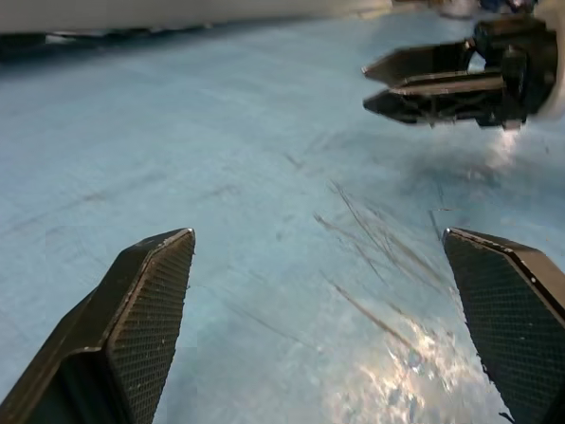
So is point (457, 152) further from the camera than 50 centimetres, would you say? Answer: no
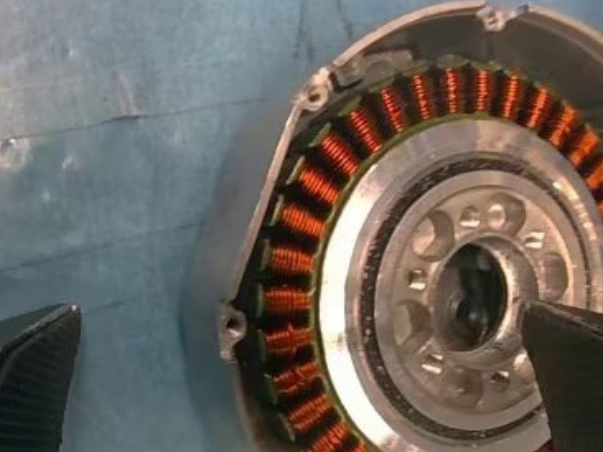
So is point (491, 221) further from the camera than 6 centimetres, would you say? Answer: yes
